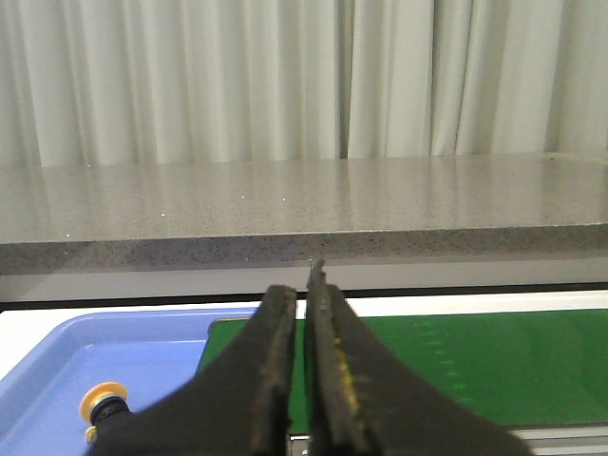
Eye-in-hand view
Operator: Does the blue tray at (58,365) sit beyond the 10 inches mark from the camera?
Robot: Yes.
Operator: I'm trying to figure out if the button at (104,403) or the spot at pixel (578,395) is closer to the camera. Which?
Robot: spot at pixel (578,395)
Operator: Q: distance between the button at (104,403) and the blue tray at (58,365) in inches? Just the number.
Robot: 5.3
Operator: Looking at this photo, what's the depth of the spot at pixel (41,429) in inches? Just the number.
Robot: 16.0
Operator: Which is at less depth: the spot at pixel (200,34) or the spot at pixel (527,277)?
Robot: spot at pixel (527,277)
Operator: How much distance separates the camera from the spot at pixel (105,154) in inches? Just the number.
Robot: 48.1
Operator: How far does the spot at pixel (98,368) lie from the point of view of this shot in inches? Just the number.
Robot: 19.4
Operator: From the spot at pixel (578,395), how far is the spot at pixel (200,34) in inches? Just the number.
Robot: 42.5
